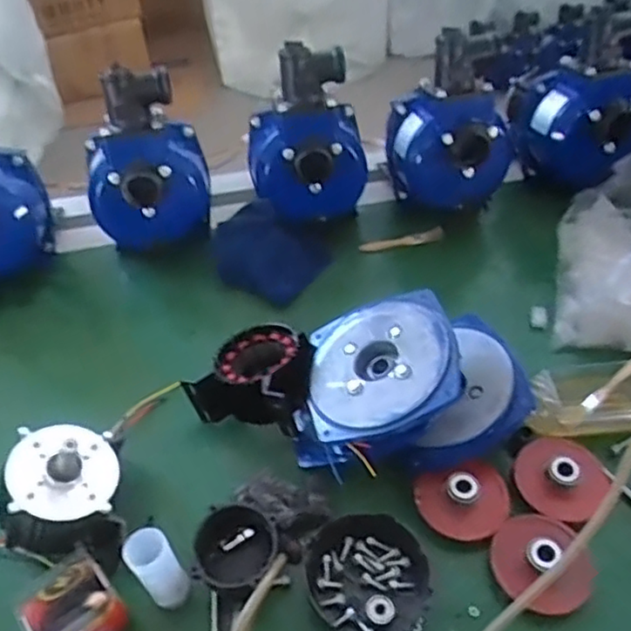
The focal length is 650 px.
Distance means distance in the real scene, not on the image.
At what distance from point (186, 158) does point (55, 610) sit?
27.77 inches

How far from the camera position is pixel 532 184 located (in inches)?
53.88

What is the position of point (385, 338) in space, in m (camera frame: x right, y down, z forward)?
(0.093, 0.031, 0.864)

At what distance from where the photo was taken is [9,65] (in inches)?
93.29

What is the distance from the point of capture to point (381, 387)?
816 millimetres

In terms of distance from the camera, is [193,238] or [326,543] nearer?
[326,543]

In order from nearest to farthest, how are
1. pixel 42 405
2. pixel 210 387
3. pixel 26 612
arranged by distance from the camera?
pixel 26 612, pixel 210 387, pixel 42 405

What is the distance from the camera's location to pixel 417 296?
901 mm

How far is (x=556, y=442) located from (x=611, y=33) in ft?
2.538

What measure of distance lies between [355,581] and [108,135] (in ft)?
2.479

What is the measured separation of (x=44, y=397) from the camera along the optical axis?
110.9cm

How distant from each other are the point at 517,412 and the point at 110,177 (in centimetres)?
70.0

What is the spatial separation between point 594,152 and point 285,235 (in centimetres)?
64.1

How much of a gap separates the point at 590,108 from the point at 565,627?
3.000ft

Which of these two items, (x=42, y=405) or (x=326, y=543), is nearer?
(x=326, y=543)

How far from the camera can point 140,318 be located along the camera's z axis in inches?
44.98

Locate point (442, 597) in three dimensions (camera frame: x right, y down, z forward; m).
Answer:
(0.148, 0.329, 0.763)

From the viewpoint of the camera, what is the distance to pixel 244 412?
88.7 cm

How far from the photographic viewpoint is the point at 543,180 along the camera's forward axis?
53.24 inches

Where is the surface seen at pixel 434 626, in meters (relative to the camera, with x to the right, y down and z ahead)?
(0.136, 0.356, 0.749)

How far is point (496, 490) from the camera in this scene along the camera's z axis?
33.13 inches

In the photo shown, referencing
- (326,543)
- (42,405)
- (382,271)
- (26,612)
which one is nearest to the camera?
(26,612)

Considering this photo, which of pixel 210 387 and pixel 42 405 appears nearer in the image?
pixel 210 387
